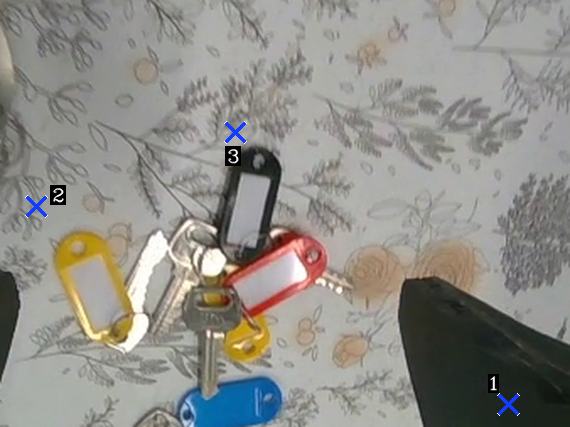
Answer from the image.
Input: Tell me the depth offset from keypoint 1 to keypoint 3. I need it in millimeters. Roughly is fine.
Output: 165 mm
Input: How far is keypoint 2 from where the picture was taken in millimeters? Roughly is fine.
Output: 242 mm
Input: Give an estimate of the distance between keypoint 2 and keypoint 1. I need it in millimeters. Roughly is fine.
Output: 193 mm
